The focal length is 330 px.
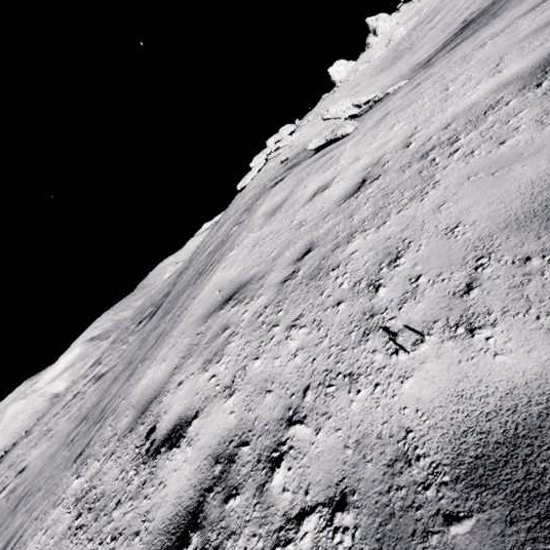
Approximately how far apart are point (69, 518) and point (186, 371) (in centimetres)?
185

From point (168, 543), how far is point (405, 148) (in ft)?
15.6

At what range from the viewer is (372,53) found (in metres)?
35.7

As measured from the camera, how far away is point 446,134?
12.3 ft

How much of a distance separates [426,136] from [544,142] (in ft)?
6.89

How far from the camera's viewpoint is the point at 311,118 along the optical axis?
27937 mm

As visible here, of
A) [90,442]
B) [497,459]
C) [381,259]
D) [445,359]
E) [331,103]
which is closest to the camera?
[497,459]

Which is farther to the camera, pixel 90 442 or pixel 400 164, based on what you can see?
pixel 90 442

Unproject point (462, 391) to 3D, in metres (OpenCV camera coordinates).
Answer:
(0.82, 0.51, 1.51)

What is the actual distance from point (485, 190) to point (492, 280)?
0.87 m

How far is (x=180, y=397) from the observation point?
11.5ft

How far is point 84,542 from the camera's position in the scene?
2883mm

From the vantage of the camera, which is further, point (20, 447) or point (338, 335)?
point (20, 447)

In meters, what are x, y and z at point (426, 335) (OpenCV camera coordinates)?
(0.82, 0.32, 1.84)

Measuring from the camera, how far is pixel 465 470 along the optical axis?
130cm

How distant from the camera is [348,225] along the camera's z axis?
362 centimetres

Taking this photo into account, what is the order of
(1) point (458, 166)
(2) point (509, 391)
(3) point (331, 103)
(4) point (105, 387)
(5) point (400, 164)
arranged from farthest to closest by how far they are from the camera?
(3) point (331, 103) → (4) point (105, 387) → (5) point (400, 164) → (1) point (458, 166) → (2) point (509, 391)

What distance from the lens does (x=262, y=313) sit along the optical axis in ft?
11.5

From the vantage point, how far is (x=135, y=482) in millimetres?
2955

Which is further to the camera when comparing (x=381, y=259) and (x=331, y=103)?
(x=331, y=103)

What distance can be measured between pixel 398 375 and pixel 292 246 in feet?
9.19

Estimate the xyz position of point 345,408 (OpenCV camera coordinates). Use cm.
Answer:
(39, 74, 189)

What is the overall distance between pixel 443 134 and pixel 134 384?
219 inches
